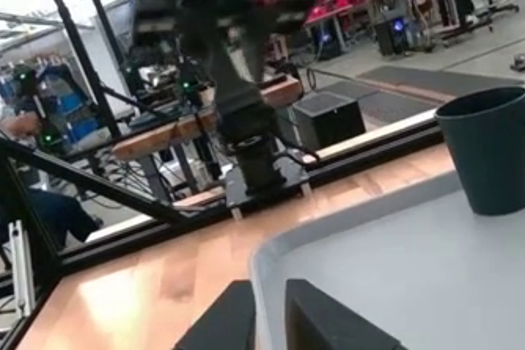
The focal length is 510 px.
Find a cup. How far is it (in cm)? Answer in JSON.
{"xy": [483, 120], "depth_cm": 44.6}
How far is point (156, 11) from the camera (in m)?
0.491
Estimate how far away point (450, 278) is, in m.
0.417
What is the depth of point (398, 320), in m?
0.388
